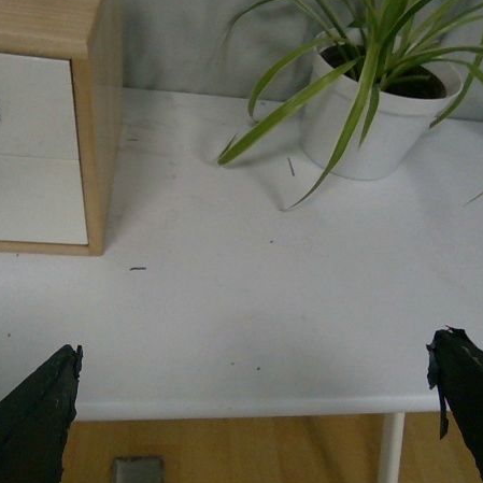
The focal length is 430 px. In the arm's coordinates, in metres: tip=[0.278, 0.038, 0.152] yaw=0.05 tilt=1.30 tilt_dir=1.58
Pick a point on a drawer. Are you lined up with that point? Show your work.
Drawer: at (18, 121)
Going straight down, the gripper lands: below the picture
Gap right in the picture ≈ -0.130 m
Gap up in the picture ≈ 0.231 m
Picture right, in the arm's axes = (cos(yaw), sin(yaw)) = (cos(0.05), sin(0.05)) = (0.999, 0.050)
Picture up, in the arm's axes = (-sin(yaw), cos(yaw)) = (-0.050, 0.999)
Move = gap right · picture right + gap up · picture up = -0.130 · (0.999, 0.050) + 0.231 · (-0.050, 0.999) = (-0.141, 0.224) m
Target = tip + move = (0.278, 0.038) + (-0.141, 0.224) = (0.137, 0.262) m
Distance to move = √((-0.141)² + 0.224²) = 0.265 m
Lined up (within 0.02 m)? 0.265 ≥ 0.02, so no
